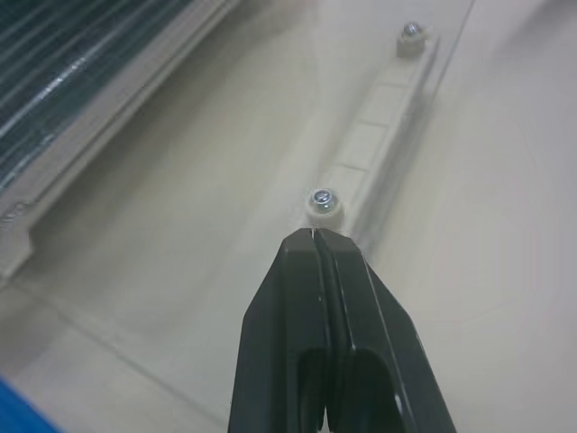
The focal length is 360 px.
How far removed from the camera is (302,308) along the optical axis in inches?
2.47

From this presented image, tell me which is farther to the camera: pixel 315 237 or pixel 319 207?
pixel 319 207

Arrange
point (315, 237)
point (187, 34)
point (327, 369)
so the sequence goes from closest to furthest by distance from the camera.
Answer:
point (327, 369) → point (315, 237) → point (187, 34)

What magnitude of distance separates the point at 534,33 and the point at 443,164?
0.384 ft

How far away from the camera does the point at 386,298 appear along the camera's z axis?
0.068 metres

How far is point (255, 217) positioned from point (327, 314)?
0.108 m

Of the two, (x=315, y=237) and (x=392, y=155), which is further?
(x=392, y=155)

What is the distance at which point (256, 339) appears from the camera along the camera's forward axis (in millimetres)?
62

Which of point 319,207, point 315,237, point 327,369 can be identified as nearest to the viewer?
point 327,369

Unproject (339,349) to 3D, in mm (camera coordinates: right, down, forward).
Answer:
(8, 21, 58)

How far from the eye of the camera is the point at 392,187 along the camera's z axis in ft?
0.530

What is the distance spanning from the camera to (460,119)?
0.588 feet

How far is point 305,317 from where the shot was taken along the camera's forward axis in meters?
0.061

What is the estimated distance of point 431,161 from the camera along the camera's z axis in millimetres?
167

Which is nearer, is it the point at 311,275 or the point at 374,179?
the point at 311,275

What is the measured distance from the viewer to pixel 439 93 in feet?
0.625

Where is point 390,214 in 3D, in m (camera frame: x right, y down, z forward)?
(0.045, -0.002, 0.156)

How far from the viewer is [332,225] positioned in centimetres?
12.4

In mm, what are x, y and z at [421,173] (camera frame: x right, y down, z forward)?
(61, -21, 164)

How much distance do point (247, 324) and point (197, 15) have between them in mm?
179

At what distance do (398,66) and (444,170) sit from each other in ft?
0.188
